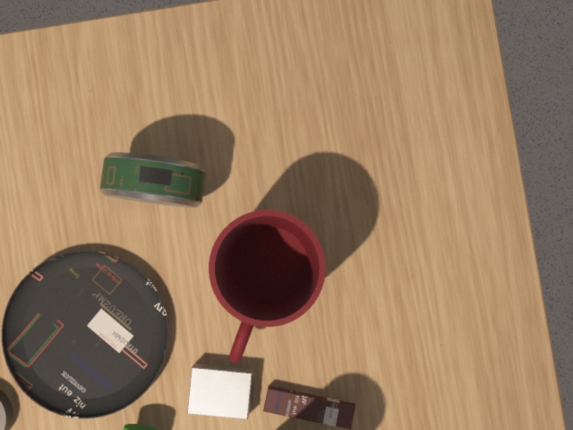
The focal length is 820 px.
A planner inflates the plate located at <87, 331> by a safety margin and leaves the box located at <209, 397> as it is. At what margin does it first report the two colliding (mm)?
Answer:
25
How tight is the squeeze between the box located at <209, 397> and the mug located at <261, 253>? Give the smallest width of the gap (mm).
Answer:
22
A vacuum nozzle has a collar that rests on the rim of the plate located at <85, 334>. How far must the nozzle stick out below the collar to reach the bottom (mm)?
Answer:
10
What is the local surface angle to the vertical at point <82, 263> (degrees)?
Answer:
73
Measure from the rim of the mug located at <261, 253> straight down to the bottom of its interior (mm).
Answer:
97
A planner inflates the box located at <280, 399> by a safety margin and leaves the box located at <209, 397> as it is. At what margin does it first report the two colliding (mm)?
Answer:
12
